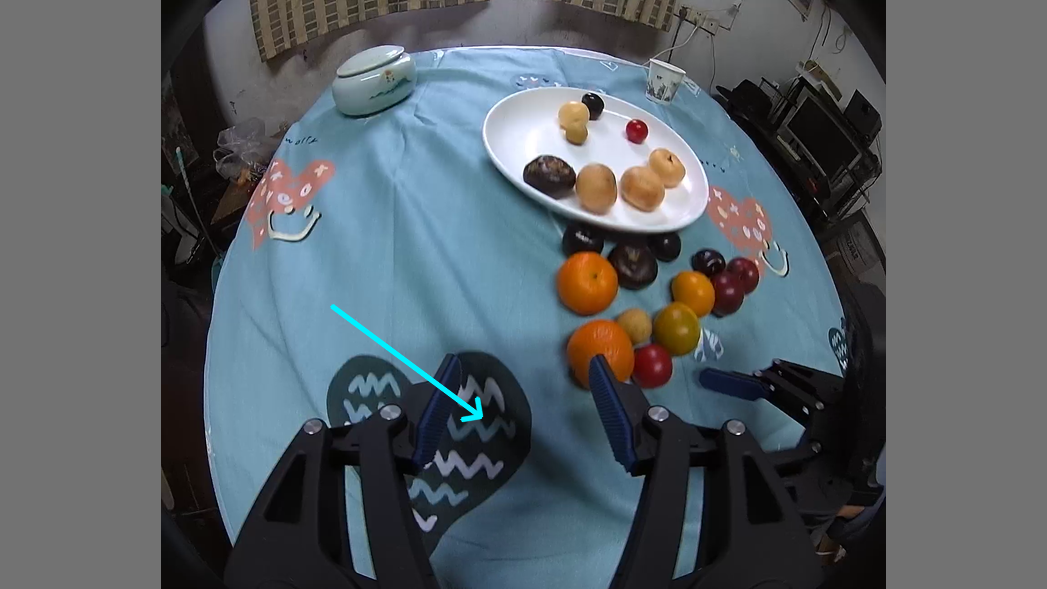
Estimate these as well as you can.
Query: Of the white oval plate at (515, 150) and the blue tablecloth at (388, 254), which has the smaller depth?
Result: the blue tablecloth
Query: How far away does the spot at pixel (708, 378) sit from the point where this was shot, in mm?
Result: about 171 millimetres
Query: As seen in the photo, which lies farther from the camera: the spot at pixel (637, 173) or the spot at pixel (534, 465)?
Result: the spot at pixel (637, 173)
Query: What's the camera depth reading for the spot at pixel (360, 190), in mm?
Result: about 235 millimetres
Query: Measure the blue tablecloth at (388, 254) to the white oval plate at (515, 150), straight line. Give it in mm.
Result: about 167 millimetres
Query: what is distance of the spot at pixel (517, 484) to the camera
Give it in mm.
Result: about 148 millimetres
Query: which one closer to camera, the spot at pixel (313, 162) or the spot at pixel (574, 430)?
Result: the spot at pixel (574, 430)
